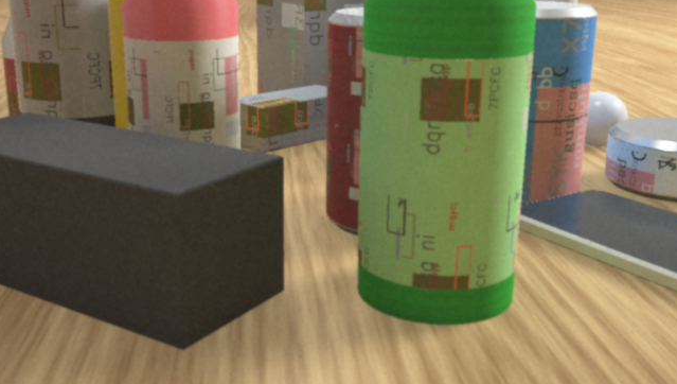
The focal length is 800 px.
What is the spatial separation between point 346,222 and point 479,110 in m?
0.132

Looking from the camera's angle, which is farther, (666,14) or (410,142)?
(666,14)

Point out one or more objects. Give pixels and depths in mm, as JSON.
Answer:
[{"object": "box", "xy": [107, 221], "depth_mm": 295}, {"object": "ball", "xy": [603, 117], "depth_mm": 578}]

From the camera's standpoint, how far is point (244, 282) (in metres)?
0.316

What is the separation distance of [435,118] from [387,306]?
0.080 m

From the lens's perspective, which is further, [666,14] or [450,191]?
[666,14]

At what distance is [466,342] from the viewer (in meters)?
0.302

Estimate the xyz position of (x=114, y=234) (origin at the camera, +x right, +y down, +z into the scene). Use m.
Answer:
(-0.083, 0.016, 0.295)

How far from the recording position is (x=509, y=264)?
1.057ft

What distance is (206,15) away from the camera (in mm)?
386

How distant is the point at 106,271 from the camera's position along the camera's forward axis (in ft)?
0.992

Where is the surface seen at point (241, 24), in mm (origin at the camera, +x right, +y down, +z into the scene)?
(-181, -310, 1482)

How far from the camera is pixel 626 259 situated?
1.203 feet

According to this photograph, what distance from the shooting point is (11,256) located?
333 millimetres

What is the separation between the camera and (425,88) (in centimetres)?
29.0

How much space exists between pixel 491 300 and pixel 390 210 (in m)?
0.054

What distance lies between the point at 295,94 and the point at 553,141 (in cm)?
22.5
